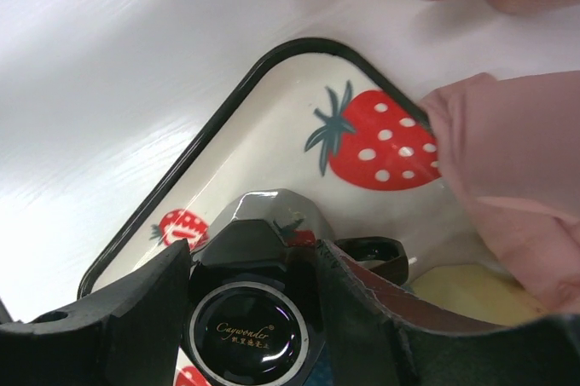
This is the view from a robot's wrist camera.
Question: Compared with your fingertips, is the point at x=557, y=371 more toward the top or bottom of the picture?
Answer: The point at x=557, y=371 is nearer the bottom of the picture than the fingertips.

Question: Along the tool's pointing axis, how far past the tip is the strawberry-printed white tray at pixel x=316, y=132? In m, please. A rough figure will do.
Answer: 0.10m along the approach axis.

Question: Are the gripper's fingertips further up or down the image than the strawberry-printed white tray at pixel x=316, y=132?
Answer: In the image, the gripper's fingertips appear further down.

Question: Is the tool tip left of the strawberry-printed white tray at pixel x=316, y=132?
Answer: Yes.

